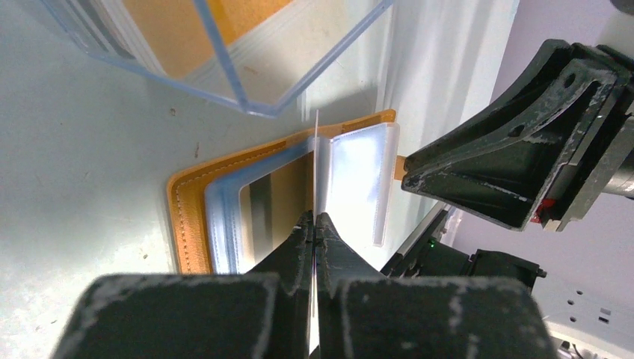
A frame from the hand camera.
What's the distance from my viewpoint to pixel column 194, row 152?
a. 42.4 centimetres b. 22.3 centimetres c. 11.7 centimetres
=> c
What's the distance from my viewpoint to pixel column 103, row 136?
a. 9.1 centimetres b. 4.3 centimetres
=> a
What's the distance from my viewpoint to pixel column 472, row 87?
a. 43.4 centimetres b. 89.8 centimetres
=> a
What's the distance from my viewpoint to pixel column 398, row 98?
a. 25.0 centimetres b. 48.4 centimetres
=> a
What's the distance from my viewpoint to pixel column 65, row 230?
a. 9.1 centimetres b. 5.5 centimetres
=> a
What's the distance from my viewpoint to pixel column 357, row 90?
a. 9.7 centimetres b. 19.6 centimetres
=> b
